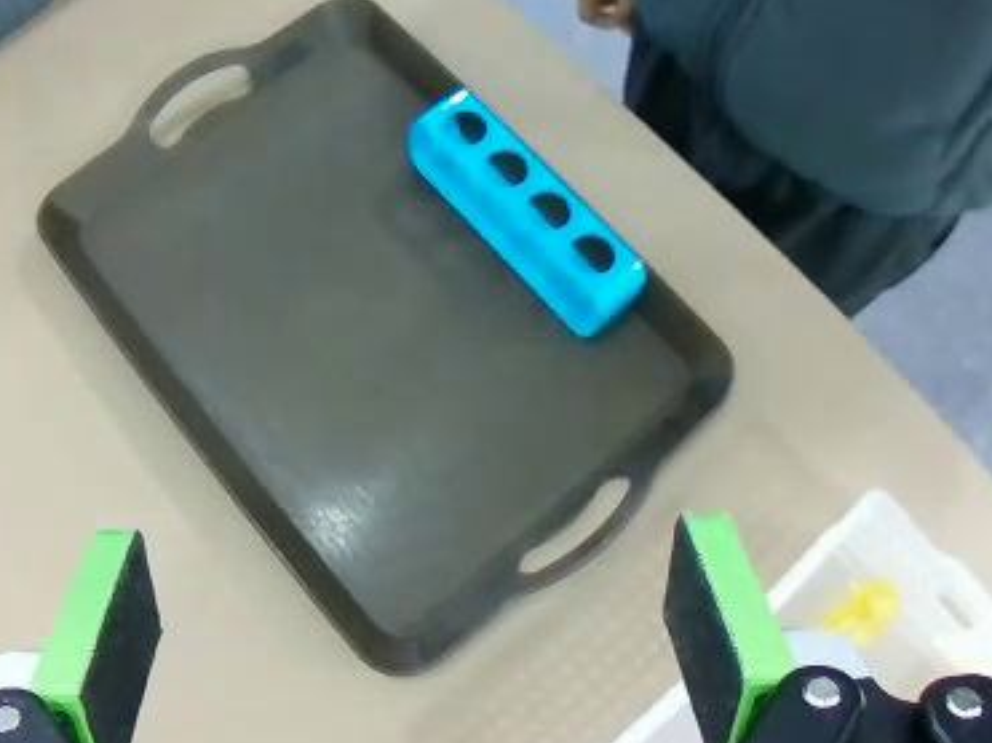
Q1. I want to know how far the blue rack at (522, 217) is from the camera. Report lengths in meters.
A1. Depth: 0.577 m.

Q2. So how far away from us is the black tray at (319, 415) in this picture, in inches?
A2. Approximately 23.2 in.

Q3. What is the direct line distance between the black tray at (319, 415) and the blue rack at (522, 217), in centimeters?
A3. 17.2 cm

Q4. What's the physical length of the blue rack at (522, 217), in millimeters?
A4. About 176 mm, I think.

